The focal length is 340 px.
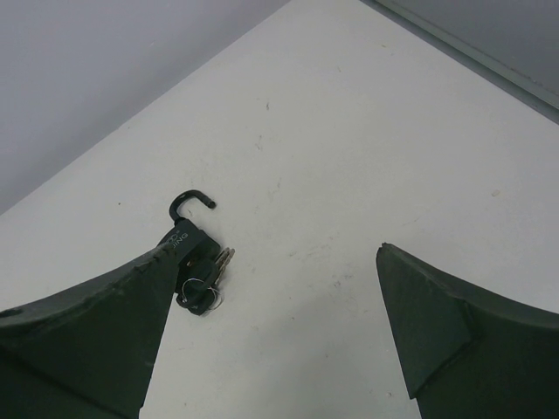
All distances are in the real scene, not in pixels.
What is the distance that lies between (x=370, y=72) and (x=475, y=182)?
170 mm

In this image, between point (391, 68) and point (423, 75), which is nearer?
point (423, 75)

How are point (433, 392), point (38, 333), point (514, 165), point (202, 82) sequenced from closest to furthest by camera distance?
1. point (38, 333)
2. point (433, 392)
3. point (514, 165)
4. point (202, 82)

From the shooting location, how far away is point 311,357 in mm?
224

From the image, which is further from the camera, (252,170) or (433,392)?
(252,170)

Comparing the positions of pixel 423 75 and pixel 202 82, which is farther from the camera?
pixel 202 82

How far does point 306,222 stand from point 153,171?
0.25 meters

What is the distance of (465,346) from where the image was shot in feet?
0.26

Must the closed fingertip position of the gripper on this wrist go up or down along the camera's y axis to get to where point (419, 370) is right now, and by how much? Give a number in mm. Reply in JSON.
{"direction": "down", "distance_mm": 32}

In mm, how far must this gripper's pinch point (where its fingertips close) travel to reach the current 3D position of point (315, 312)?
107

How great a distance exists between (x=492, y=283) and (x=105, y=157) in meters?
0.54

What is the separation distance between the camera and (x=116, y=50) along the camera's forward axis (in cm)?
51.2

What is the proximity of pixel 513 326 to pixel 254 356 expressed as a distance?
20.6 centimetres

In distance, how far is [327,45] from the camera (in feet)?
1.33

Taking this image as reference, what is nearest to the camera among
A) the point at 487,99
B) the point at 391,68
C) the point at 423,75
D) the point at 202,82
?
the point at 487,99

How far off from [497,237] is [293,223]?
148mm

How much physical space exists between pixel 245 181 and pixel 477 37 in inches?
10.92

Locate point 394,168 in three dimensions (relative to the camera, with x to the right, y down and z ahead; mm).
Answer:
(91, -35, 272)

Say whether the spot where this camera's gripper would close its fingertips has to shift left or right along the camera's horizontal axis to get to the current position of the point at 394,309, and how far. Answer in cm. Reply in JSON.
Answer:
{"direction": "right", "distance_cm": 4.5}

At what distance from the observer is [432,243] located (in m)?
0.23

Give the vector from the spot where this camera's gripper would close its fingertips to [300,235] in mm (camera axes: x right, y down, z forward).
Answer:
(18, 2, 130)

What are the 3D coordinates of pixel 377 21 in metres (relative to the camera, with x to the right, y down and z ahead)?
(0.111, -0.217, 0.384)

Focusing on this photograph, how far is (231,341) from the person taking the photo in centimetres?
25.9

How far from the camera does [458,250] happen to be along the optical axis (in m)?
0.22

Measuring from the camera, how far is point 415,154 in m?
0.27

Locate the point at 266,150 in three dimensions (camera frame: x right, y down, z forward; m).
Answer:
(-0.015, -0.064, 0.355)

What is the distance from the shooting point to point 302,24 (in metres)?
0.46
